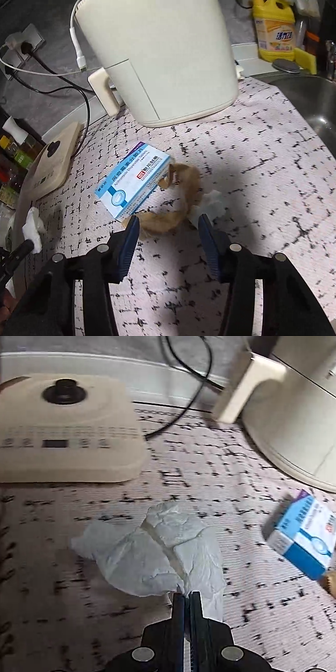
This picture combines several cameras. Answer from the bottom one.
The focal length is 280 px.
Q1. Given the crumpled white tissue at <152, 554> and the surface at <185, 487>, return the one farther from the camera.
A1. I think the surface at <185, 487>.

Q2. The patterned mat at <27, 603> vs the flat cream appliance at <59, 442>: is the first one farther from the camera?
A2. No

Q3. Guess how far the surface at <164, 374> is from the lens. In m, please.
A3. Somewhere near 0.412 m.

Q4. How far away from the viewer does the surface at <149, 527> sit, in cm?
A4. Maybe 14.5 cm.

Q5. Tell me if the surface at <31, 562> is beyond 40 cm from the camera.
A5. No

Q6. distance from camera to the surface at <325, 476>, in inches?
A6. Roughly 13.1 in.

